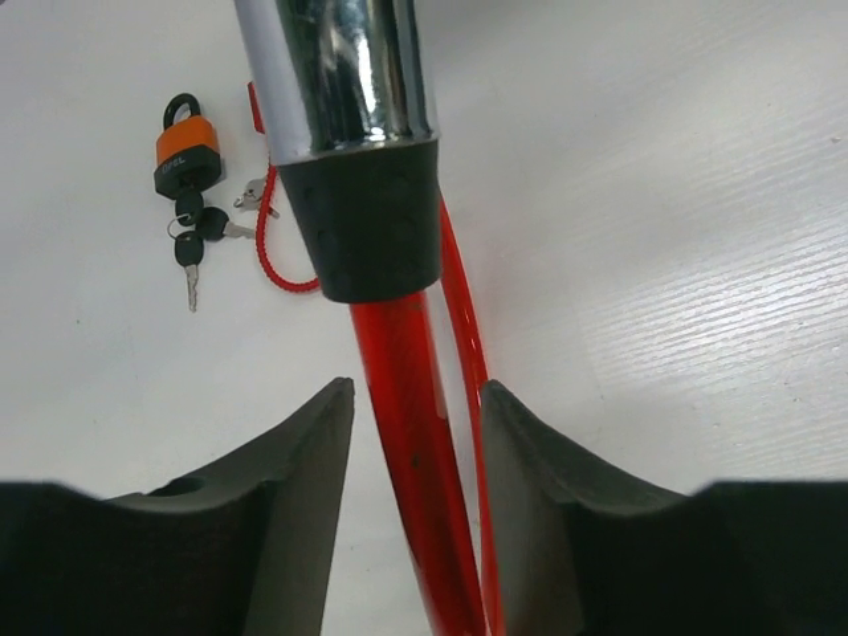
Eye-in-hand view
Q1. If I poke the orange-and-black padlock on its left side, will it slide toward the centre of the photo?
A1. Yes.

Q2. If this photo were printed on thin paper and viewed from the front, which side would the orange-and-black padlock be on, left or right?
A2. Left.

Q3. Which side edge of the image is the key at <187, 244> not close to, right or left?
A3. Right.

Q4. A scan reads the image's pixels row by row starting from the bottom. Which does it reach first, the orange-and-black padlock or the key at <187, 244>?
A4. The key.

